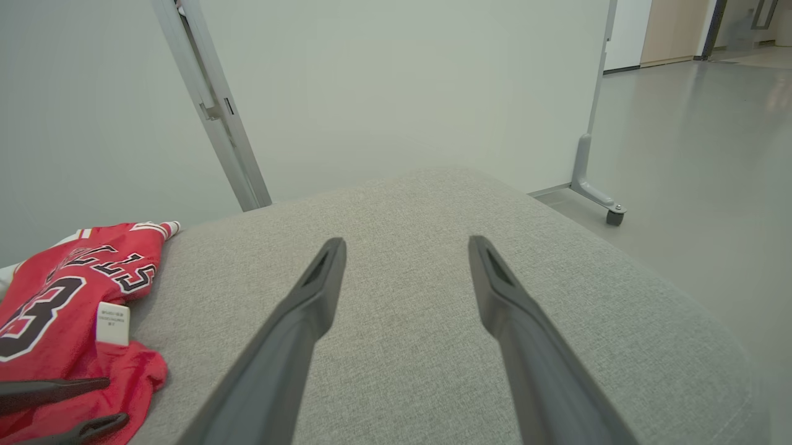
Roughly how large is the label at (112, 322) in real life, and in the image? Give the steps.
True span ≈ 3.0 cm
Opposite edges: (112, 343), (113, 304)
Span in pixels = √((113 - 112)² + (343 - 304)²) = 39 px
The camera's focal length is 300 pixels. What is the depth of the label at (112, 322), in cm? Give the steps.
Depth = focal length · true span / span in pixels = 300 · 3.0 / 39 = 23.1 cm
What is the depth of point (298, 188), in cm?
79.1
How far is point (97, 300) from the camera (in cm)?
24.3
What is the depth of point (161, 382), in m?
0.219
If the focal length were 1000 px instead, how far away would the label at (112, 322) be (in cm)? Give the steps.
Depth = focal length · true span / span in pixels = 1000 · 3.0 / 39 = 76.9 cm
